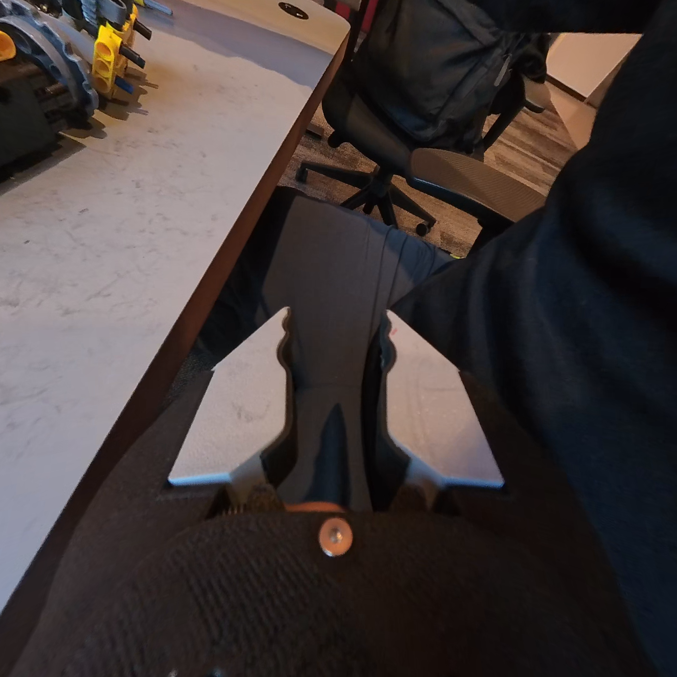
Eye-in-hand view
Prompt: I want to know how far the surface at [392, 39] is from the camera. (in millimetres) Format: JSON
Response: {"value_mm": 677}

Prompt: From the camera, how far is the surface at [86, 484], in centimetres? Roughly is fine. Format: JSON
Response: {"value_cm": 8}

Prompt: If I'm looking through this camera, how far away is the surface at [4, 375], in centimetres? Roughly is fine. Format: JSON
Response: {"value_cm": 9}

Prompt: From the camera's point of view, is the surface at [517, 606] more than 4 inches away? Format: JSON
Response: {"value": false}

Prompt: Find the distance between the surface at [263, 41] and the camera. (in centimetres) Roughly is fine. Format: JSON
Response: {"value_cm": 27}

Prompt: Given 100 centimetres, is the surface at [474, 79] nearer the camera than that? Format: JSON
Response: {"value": true}

